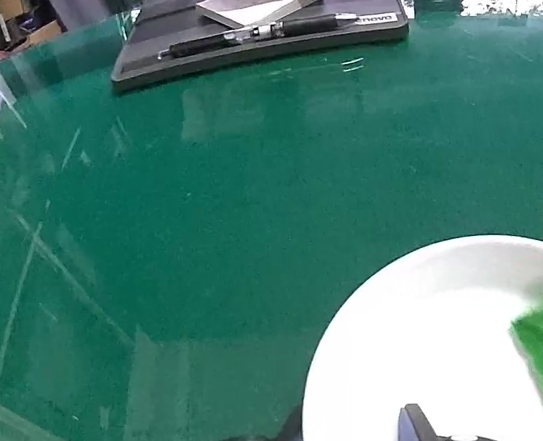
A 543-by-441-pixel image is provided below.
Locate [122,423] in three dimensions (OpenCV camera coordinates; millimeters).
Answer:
(-69, 86, 200)

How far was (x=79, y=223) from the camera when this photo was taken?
0.949 feet

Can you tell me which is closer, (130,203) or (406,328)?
(406,328)

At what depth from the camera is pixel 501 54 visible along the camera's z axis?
31.1cm

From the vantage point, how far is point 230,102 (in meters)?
0.329

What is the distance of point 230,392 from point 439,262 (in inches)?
4.05

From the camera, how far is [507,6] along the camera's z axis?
1.173 ft

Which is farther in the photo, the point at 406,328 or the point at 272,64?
the point at 272,64

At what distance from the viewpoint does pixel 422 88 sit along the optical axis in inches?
11.75

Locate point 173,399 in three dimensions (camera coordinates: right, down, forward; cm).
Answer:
(-4.4, 7.5, 20.2)

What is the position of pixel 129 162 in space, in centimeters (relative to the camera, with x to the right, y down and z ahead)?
(-9.3, -3.9, 31.3)

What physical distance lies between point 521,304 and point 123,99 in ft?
1.051

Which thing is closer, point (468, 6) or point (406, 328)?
point (406, 328)

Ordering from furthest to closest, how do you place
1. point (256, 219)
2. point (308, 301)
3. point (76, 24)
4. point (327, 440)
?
point (76, 24) > point (256, 219) > point (308, 301) > point (327, 440)

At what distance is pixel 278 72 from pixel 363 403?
258mm

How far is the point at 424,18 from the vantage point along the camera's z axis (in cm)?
35.9

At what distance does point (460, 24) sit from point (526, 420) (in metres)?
0.310

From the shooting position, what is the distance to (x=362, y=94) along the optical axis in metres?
0.306

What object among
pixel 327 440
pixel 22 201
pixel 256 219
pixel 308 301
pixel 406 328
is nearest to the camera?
pixel 327 440

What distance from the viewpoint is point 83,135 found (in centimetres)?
35.1

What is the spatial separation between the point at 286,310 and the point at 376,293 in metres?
0.076

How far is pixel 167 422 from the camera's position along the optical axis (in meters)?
0.196

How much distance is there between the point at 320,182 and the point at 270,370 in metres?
0.107
